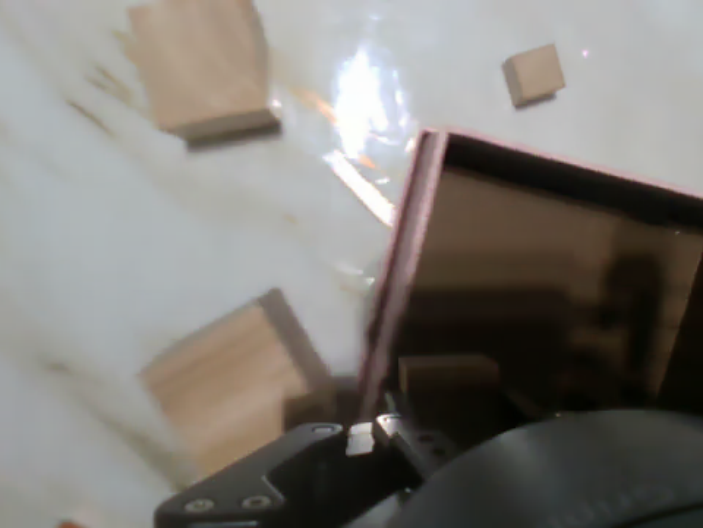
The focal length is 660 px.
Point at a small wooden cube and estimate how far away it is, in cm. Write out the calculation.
Location: (533, 66)
Edges: (526, 51), (541, 99)
Span in the image = √((541 − 526)² + (99 − 51)²) = 50 px
Actual span ≈ 2.2 cm
Distance = focal length × actual span ÷ span in the image = 660 × 2.2 ÷ 50 = 29.0 cm
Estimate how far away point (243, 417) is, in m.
0.281
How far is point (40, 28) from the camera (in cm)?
31.7
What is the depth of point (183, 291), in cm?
33.2
